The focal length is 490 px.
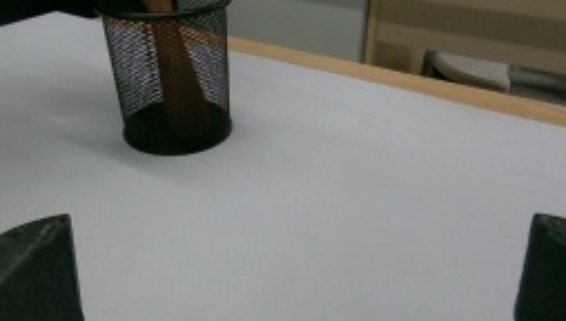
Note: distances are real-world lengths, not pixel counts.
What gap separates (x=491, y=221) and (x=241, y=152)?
16.8cm

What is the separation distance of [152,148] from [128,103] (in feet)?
0.11

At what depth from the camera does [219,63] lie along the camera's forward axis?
1.094ft

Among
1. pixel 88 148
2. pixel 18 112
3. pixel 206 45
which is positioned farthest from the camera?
pixel 18 112

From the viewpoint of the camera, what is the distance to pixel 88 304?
0.720 ft

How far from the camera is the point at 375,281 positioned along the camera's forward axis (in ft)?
0.79

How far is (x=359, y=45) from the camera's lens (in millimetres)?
1568

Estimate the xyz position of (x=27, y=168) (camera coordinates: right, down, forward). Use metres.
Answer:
(-0.177, 0.005, 0.324)

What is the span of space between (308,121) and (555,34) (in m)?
1.17

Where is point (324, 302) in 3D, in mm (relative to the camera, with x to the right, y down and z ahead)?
(19, 68, 227)

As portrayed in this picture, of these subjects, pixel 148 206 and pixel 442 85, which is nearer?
pixel 148 206

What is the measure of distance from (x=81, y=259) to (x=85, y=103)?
0.21 m

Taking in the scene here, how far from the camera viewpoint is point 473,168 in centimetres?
33.7

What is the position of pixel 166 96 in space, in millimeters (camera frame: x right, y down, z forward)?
(-78, -42, 321)

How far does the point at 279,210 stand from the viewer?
29.0 centimetres

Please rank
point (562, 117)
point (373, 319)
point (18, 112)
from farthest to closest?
point (562, 117), point (18, 112), point (373, 319)

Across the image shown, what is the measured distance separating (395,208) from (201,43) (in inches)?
6.26

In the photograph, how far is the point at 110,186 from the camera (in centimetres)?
30.7

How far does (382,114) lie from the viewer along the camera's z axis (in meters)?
0.41

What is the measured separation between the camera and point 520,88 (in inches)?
76.86

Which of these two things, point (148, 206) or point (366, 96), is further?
point (366, 96)

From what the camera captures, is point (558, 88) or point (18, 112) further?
point (558, 88)

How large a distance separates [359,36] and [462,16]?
0.977ft
